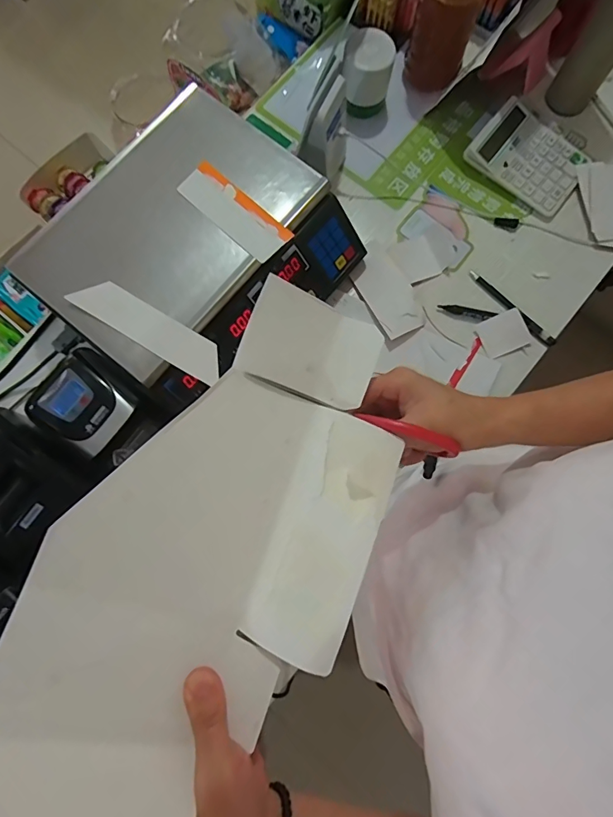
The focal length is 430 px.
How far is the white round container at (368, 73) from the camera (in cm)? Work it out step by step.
Edges: (375, 28), (357, 117)
Real size across the view: about 13.7 cm
Apparent size = sqrt((375 - 357)^2 + (117 - 28)^2) = 91 px
Distance = focal length * real size / apparent size = 430 * 13.7 / 91 = 64.7 cm
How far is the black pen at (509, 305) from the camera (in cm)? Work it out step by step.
Edges: (470, 271), (552, 345)
Real size across the view: about 15.8 cm
Apparent size = sqrt((552 - 470)^2 + (345 - 271)^2) = 110 px
Distance = focal length * real size / apparent size = 430 * 15.8 / 110 = 61.8 cm
